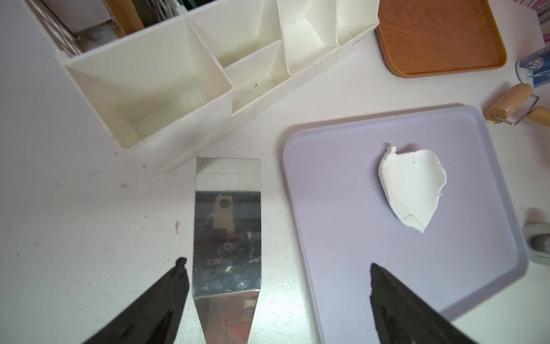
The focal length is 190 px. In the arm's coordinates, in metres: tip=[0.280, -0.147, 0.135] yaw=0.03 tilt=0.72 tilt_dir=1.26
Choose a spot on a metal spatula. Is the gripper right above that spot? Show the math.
Metal spatula: at (227, 208)
Spot straight below the gripper: (245, 242)
Gap right in the picture ≈ -0.020 m
Gap up in the picture ≈ 0.034 m
Picture right, in the arm's axes = (cos(yaw), sin(yaw)) = (cos(0.03), sin(0.03)) = (1.000, 0.030)
Picture up, in the arm's axes = (-sin(yaw), cos(yaw)) = (-0.030, 1.000)
Move = gap right × picture right + gap up × picture up = -0.020 × (1.000, 0.030) + 0.034 × (-0.030, 1.000) = (-0.021, 0.033) m
New position = tip + move = (0.280, -0.147) + (-0.021, 0.033) = (0.259, -0.114) m
Distance to move = √((-0.021)² + 0.033²) = 0.039 m
Lined up (within 0.02 m)? 0.039 ≥ 0.02, so no
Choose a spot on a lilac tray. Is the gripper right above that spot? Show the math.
Lilac tray: at (341, 208)
Spot straight below the gripper: (245, 242)
Gap right in the picture ≈ 0.122 m
Gap up in the picture ≈ 0.033 m
Picture right, in the arm's axes = (cos(yaw), sin(yaw)) = (cos(0.03), sin(0.03)) = (1.000, 0.030)
Picture up, in the arm's axes = (-sin(yaw), cos(yaw)) = (-0.030, 1.000)
Move = gap right × picture right + gap up × picture up = 0.122 × (1.000, 0.030) + 0.033 × (-0.030, 1.000) = (0.121, 0.037) m
New position = tip + move = (0.280, -0.147) + (0.121, 0.037) = (0.401, -0.110) m
Distance to move = √(0.121² + 0.037²) = 0.127 m
Lined up (within 0.02 m)? 0.127 ≥ 0.02, so no
